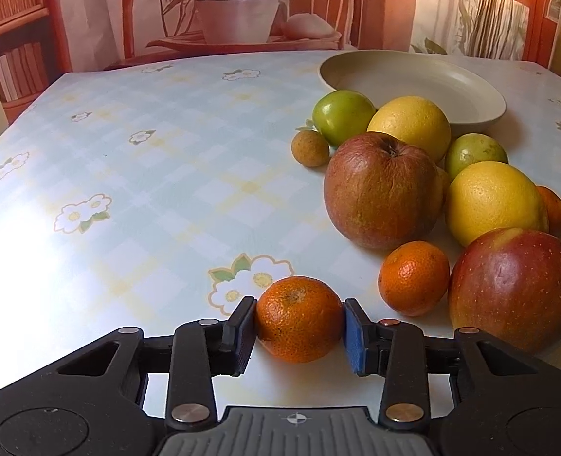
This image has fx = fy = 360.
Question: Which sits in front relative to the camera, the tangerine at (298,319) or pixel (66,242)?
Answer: The tangerine at (298,319) is closer to the camera.

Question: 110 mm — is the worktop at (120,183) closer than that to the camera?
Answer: No

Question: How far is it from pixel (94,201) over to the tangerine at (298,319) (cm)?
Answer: Estimated: 18.7 cm.

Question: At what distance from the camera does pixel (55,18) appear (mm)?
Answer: It's roughly 476 mm from the lens.

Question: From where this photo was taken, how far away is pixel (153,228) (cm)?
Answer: Roughly 21.9 cm from the viewpoint.

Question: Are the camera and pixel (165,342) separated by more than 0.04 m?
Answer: Yes

